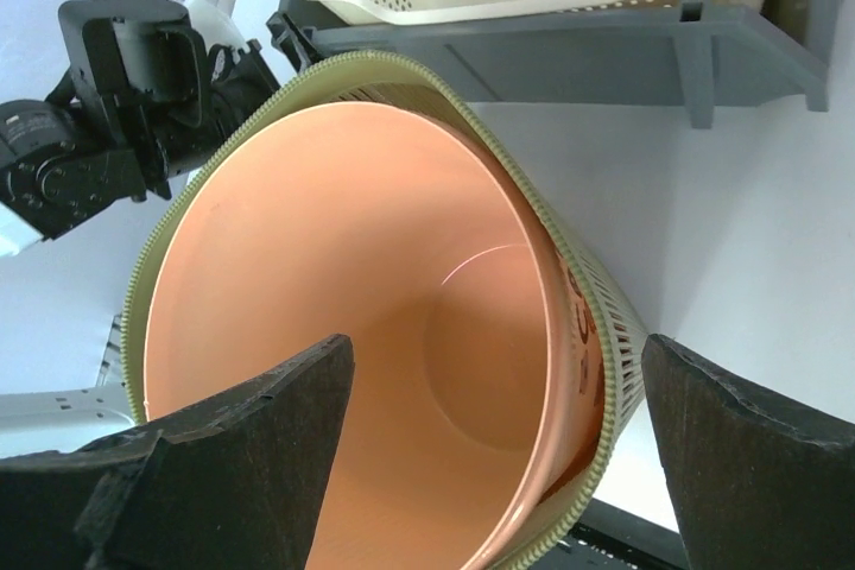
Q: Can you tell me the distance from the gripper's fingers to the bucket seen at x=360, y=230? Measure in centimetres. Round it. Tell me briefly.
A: From the end effector fingertips to the bucket seen at x=360, y=230 it is 24 centimetres.
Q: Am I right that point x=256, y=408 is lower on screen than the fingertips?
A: Yes.
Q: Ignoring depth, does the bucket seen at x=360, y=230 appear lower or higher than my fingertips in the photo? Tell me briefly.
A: The bucket seen at x=360, y=230 is higher in the photo.
